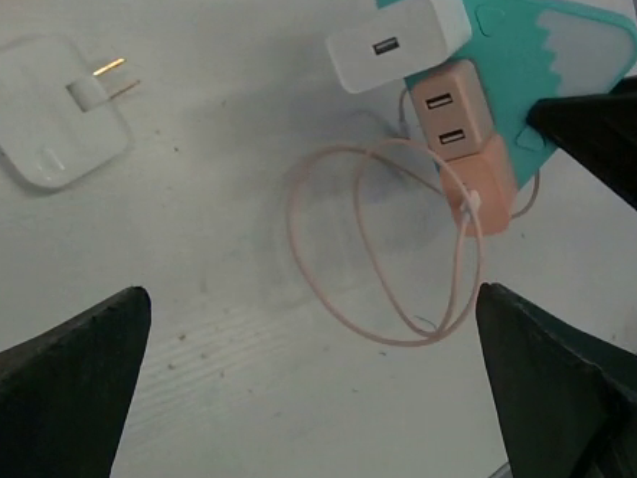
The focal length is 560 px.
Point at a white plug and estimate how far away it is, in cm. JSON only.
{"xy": [417, 32], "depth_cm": 24.2}
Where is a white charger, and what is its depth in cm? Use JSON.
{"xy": [33, 92], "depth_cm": 25.5}
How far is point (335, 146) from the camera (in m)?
0.373
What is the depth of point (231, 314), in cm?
31.7
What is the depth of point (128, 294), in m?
0.136
